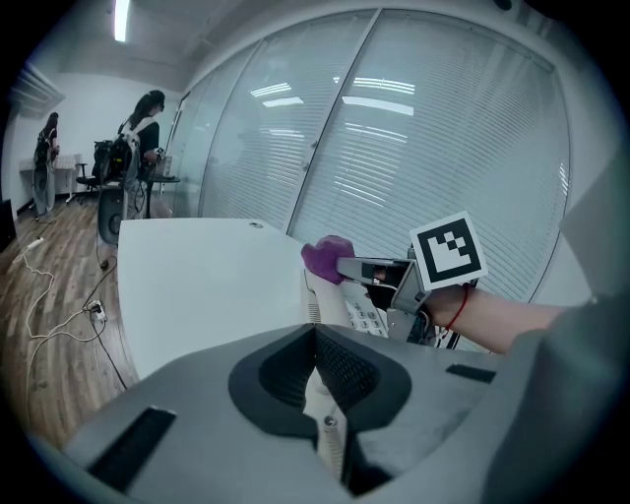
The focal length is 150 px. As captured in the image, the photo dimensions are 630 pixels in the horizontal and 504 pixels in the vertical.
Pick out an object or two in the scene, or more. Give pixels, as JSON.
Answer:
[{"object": "red string", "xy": [461, 308]}]

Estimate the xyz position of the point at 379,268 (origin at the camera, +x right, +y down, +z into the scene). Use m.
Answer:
(0.082, 0.021, 0.178)

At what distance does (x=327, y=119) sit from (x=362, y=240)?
0.545 meters

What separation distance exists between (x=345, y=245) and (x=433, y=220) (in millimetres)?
417

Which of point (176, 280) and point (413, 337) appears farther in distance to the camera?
point (176, 280)

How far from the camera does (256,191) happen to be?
2.546ft

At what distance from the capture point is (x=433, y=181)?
0.406 m

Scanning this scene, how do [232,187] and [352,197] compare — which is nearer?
[352,197]

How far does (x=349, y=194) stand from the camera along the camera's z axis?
0.559 metres

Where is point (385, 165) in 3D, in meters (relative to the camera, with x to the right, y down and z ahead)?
(0.264, -0.319, 0.476)

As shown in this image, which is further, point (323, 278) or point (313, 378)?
point (323, 278)

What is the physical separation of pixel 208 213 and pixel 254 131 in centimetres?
76.9

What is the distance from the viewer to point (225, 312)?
0.214m

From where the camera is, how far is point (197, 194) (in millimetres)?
1182

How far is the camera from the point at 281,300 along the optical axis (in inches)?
11.48

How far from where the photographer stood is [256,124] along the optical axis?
2.362 ft

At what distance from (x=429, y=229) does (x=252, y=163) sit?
945 mm

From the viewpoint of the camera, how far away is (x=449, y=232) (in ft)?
0.360
